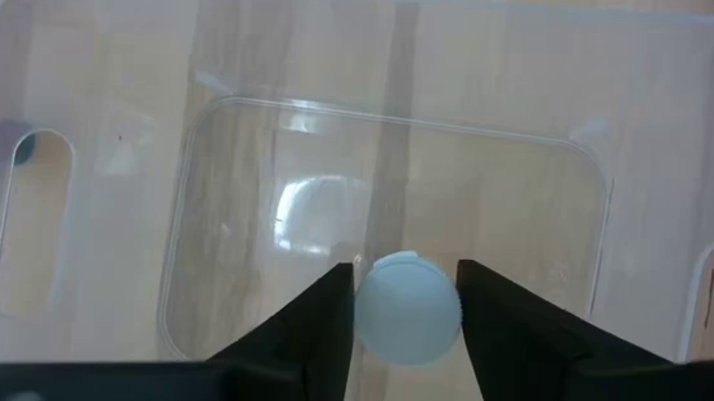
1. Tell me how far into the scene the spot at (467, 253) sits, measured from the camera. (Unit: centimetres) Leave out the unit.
16.4
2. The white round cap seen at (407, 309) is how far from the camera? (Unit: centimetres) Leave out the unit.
10.1
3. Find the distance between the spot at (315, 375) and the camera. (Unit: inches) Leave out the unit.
2.5
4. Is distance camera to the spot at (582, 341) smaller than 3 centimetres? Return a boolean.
False
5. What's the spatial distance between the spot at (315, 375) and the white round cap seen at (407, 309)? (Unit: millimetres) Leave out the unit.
42
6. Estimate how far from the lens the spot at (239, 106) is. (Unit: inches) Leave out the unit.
7.3
